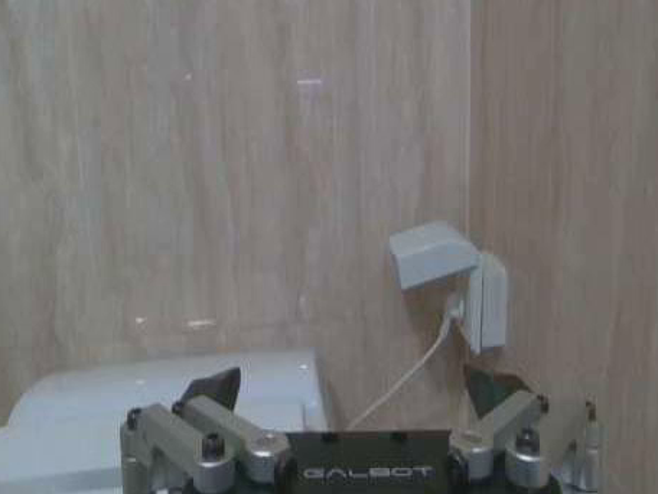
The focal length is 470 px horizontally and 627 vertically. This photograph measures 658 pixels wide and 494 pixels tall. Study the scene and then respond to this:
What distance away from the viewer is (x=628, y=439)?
0.420 metres

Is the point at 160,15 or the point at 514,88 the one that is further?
the point at 160,15

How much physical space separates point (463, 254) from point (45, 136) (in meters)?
0.646

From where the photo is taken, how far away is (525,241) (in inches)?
23.34

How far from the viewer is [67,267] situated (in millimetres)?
756

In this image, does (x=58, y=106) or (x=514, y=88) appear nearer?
(x=514, y=88)

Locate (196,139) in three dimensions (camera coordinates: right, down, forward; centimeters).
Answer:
(-20.9, -12.7, 73.8)

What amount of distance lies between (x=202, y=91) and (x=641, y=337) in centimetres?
62.0

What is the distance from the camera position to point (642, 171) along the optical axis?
1.290 ft

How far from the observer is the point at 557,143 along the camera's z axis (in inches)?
20.35

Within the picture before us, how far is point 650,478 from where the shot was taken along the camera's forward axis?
39.6 cm

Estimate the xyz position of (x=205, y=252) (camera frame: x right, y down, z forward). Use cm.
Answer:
(-20.2, 0.6, 76.7)

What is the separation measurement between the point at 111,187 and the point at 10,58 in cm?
20.1

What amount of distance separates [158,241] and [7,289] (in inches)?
9.76

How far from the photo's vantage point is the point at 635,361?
40.8 cm

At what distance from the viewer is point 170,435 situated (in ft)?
0.481

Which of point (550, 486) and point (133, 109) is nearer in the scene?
point (550, 486)

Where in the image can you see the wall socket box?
(455,276)
